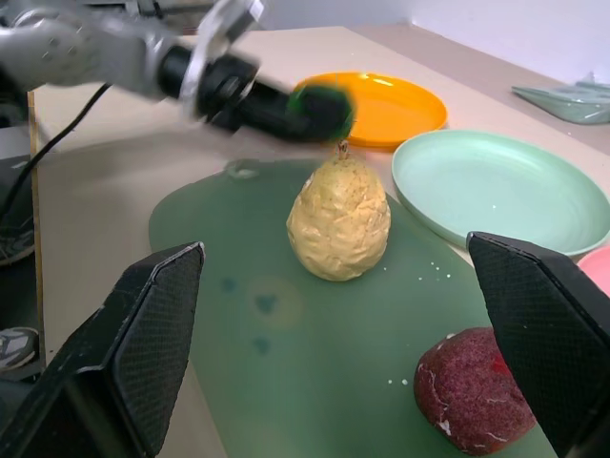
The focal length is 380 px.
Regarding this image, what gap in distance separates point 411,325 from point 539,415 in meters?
0.17

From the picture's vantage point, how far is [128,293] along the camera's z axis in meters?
0.07

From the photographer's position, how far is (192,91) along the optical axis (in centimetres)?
27.5

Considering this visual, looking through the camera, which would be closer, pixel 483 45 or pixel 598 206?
pixel 598 206

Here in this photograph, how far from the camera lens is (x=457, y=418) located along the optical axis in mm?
163

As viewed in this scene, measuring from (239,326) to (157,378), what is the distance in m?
0.17

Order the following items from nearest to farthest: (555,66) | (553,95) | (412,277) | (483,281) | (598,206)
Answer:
(483,281) < (412,277) < (598,206) < (553,95) < (555,66)

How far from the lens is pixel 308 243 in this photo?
0.23 metres

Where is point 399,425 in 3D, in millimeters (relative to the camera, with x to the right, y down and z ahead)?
(51, 101, 192)

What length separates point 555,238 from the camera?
1.005 ft

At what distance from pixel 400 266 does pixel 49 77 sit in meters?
0.30

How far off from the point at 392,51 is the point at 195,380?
689mm

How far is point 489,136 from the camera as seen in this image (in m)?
0.40

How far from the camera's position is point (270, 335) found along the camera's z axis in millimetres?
229

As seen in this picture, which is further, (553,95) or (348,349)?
(553,95)

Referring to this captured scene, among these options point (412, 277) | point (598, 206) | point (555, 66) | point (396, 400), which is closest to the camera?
point (396, 400)

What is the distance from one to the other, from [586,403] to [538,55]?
2.532ft

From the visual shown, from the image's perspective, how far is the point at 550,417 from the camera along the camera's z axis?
0.07 metres

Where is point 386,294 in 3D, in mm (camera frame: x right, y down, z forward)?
(59, 45, 258)

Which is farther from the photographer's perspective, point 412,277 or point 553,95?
point 553,95

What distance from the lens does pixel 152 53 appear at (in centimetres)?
28.5

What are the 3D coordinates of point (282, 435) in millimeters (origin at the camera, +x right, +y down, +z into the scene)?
(-9, 103, 185)

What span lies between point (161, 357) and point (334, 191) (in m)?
0.16
